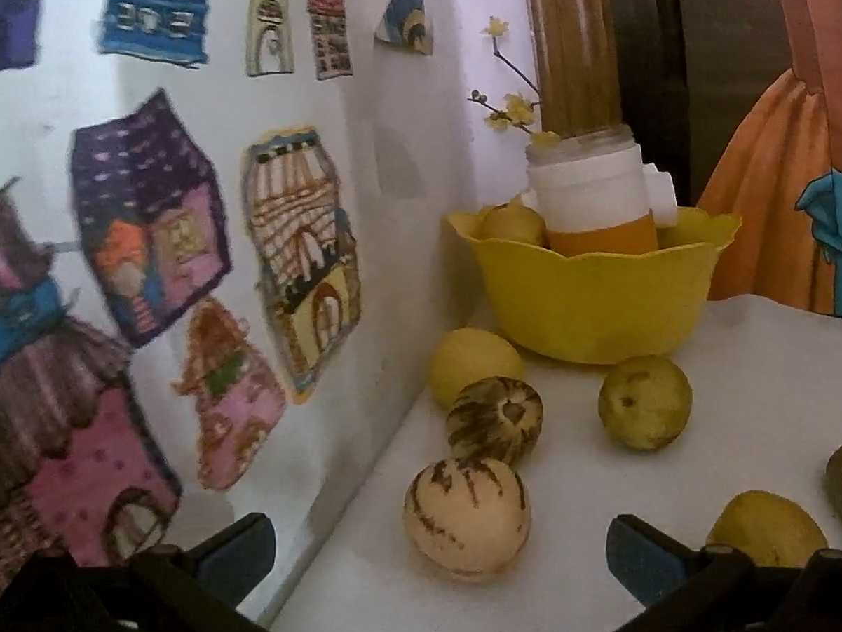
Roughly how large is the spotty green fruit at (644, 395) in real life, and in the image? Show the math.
Real span ~ 5.1 cm
Edges: (644, 356), (644, 452)
Span in pixels = 452 - 356 = 96 px
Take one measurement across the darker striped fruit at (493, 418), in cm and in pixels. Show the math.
Real span ~ 4.9 cm
Edges: (448, 412), (541, 426)
Span in pixels = sqrt((541 - 448)**2 + (426 - 412)**2) = 94 px
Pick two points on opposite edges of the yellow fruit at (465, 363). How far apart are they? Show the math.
Real span ~ 5.4 cm
Edges: (427, 380), (511, 344)
Span in pixels = sqrt((511 - 427)**2 + (380 - 344)**2) = 91 px
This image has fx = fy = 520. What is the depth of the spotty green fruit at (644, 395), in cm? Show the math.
Distance = focal length * real span / span in pixels = 520 * 5.1 / 96 = 27.6 cm
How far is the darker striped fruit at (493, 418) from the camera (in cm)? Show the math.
Distance = focal length * real span / span in pixels = 520 * 4.9 / 94 = 27.1 cm
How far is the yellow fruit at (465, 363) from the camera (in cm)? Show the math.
Distance = focal length * real span / span in pixels = 520 * 5.4 / 91 = 30.9 cm
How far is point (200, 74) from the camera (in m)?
0.13
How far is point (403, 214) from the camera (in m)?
0.30
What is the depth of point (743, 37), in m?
0.46
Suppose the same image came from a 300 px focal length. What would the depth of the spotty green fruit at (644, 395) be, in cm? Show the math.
Distance = focal length * real span / span in pixels = 300 * 5.1 / 96 = 15.9 cm
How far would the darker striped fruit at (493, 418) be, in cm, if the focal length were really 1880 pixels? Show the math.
Distance = focal length * real span / span in pixels = 1880 * 4.9 / 94 = 98.0 cm
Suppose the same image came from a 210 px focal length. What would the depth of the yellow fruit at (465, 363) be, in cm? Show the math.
Distance = focal length * real span / span in pixels = 210 * 5.4 / 91 = 12.5 cm
